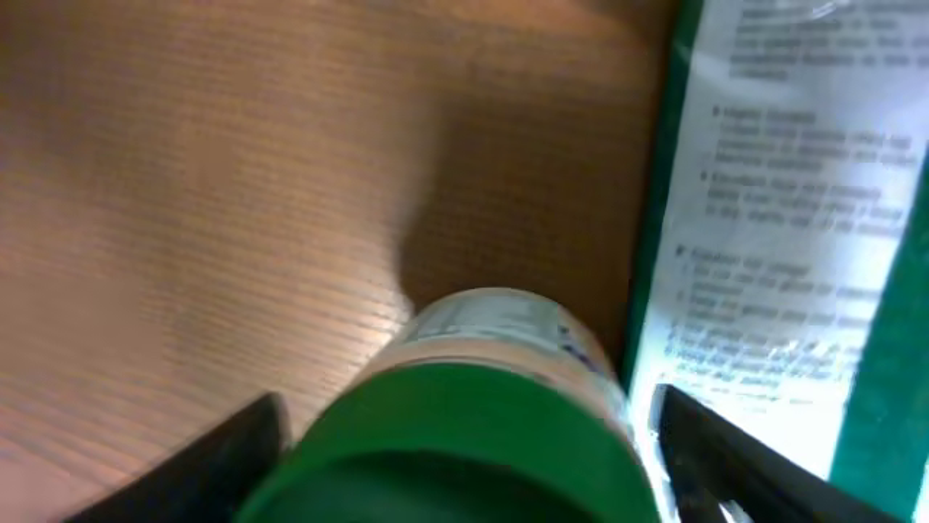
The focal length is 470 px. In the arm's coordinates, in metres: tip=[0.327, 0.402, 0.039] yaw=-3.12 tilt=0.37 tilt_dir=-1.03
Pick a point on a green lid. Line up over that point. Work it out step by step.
Green lid: at (479, 427)
Going straight down, the gripper lands at: (489, 363)
Error right in the picture ~ 0.009 m, after correcting for the viewing angle (in raw pixels, the point is left of the landing spot)
Error up in the picture ~ 0.019 m, after correcting for the viewing angle (in raw pixels, the point is below the landing spot)
Picture right, in the arm's axes = (cos(yaw), sin(yaw)) = (cos(-3.12), sin(-3.12)) = (-1.000, -0.022)
Picture up, in the arm's axes = (-sin(yaw), cos(yaw)) = (0.022, -1.000)
Move = error right * picture right + error up * picture up = 0.009 * (-1.000, -0.022) + 0.019 * (0.022, -1.000) = (-0.009, -0.019) m
Goal = tip + move = (0.327, 0.402) + (-0.009, -0.019) = (0.318, 0.383) m
Length of the move = sqrt((-0.009)**2 + (-0.019)**2) = 0.021 m
Lined up before the move (within 0.02 m)? 0.021 >= 0.02, so no
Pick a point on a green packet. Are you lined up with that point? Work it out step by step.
Green packet: at (786, 218)
Going straight down, the gripper lands at: (489, 363)
Error right in the picture ~ 0.068 m
Error up in the picture ~ 0.044 m
Picture right, in the arm's axes = (cos(yaw), sin(yaw)) = (cos(-3.12), sin(-3.12)) = (-1.000, -0.022)
Picture up, in the arm's axes = (-sin(yaw), cos(yaw)) = (0.022, -1.000)
Move = error right * picture right + error up * picture up = 0.068 * (-1.000, -0.022) + 0.044 * (0.022, -1.000) = (-0.067, -0.045) m
Goal = tip + move = (0.327, 0.402) + (-0.067, -0.045) = (0.260, 0.357) m
Length of the move = sqrt((-0.067)**2 + (-0.045)**2) = 0.081 m
Lined up (within 0.02 m)? 0.081 >= 0.02, so no
